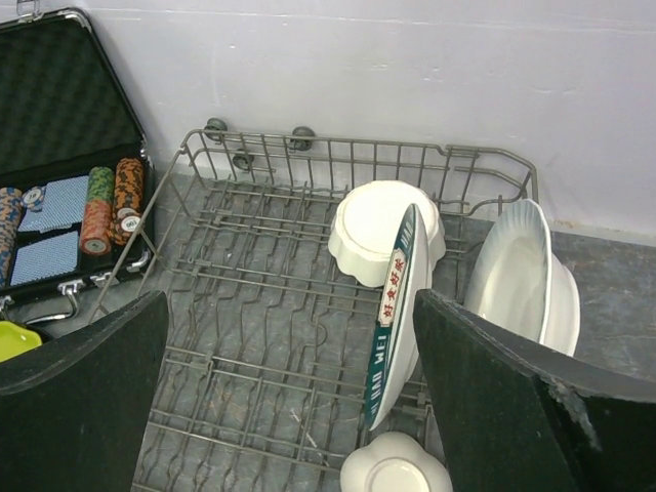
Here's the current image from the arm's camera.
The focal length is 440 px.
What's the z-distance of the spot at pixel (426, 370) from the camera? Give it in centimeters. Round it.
14 centimeters
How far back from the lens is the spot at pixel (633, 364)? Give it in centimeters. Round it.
47 centimeters
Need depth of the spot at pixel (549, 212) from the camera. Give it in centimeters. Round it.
58 centimeters
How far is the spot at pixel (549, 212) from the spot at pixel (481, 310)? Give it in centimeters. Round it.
20 centimeters
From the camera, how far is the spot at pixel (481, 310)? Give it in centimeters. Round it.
46 centimeters
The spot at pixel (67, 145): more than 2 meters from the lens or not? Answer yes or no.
no
